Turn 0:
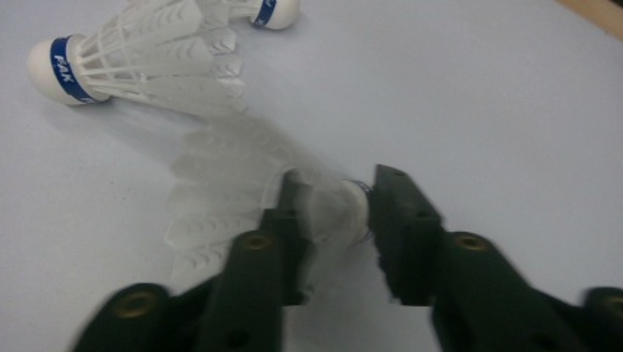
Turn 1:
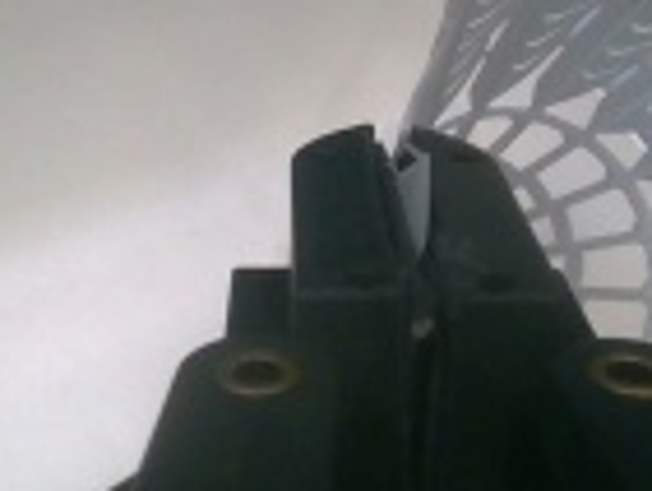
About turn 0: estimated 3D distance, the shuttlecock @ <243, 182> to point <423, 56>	14.3 centimetres
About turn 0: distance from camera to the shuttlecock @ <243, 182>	12.9 centimetres
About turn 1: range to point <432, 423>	8.1 centimetres
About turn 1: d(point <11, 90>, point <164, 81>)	4.7 centimetres
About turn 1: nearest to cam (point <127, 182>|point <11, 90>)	point <11, 90>
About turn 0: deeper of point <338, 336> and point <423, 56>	point <423, 56>
